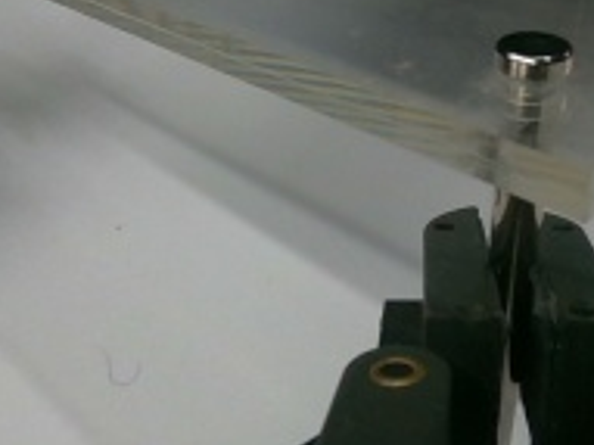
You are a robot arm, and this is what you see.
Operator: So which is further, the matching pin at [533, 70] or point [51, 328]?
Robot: Point [51, 328] is deeper.
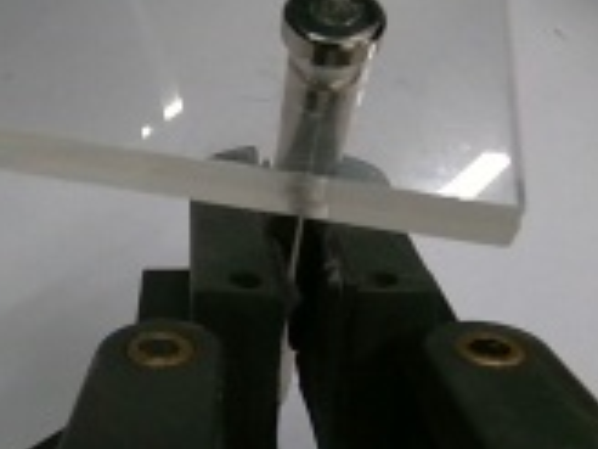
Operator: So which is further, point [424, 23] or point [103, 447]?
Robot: Point [424, 23] is deeper.
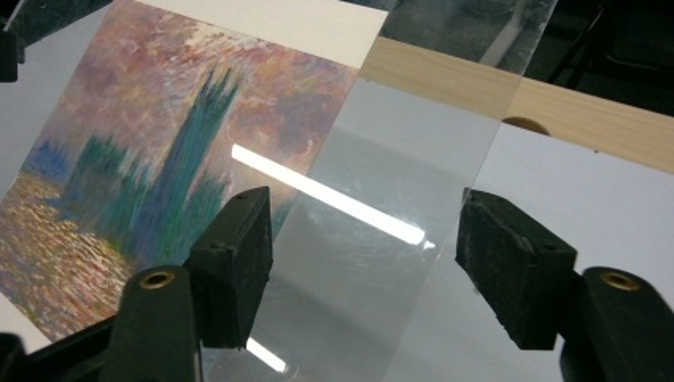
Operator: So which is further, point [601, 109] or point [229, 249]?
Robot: Point [601, 109] is deeper.
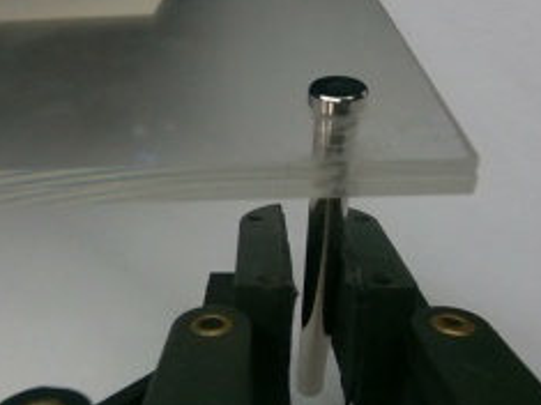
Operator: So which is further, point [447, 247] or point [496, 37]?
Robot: Point [496, 37] is deeper.
